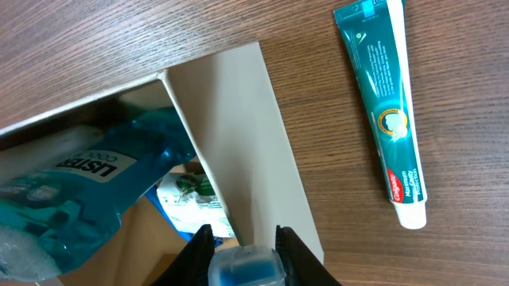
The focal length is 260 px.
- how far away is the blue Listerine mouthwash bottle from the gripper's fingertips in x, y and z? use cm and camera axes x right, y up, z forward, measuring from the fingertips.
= (-7.8, 0.9, 1.2)
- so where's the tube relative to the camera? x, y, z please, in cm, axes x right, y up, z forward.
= (6.4, 6.6, 13.9)
